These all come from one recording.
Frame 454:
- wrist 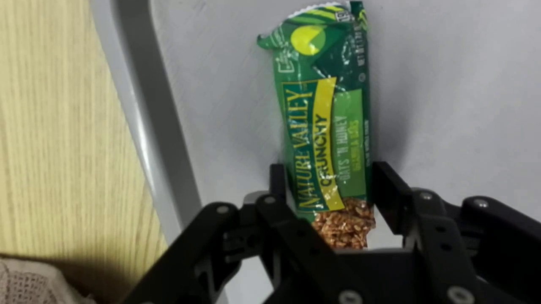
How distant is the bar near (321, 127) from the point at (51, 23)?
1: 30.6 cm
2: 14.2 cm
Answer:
2
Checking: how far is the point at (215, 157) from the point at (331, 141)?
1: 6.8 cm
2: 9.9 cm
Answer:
1
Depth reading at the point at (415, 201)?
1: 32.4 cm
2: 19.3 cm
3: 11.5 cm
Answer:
3
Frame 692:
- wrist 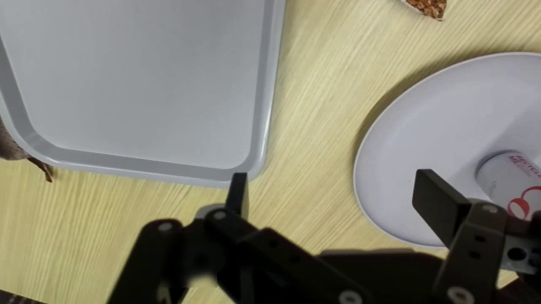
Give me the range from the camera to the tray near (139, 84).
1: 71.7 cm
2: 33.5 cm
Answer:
2
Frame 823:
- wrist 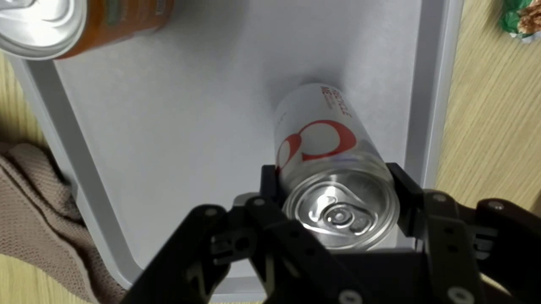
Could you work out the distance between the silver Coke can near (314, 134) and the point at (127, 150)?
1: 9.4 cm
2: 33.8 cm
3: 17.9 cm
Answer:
3
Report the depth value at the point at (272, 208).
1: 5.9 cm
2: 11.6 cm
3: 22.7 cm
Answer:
2
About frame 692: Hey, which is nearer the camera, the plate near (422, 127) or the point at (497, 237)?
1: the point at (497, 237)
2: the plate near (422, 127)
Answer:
1
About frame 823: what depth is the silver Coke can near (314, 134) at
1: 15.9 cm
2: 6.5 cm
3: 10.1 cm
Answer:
1
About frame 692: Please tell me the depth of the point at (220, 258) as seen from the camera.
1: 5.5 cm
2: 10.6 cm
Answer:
2
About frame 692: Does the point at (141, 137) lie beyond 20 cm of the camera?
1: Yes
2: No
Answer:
1
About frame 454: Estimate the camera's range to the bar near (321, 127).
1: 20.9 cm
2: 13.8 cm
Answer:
2
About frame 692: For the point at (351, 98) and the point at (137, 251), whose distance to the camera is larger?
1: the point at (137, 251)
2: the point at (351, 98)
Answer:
2
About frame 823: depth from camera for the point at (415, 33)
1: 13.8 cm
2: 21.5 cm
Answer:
2
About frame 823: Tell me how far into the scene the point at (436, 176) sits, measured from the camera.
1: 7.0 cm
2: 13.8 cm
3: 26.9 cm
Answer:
3
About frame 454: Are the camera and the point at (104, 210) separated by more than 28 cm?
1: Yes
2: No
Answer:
2
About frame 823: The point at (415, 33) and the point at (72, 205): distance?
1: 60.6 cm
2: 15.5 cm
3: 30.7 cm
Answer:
3
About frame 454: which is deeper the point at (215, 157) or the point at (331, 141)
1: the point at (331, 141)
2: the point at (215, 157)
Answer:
2
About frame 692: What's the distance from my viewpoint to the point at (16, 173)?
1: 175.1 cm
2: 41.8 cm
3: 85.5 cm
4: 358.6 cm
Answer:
2
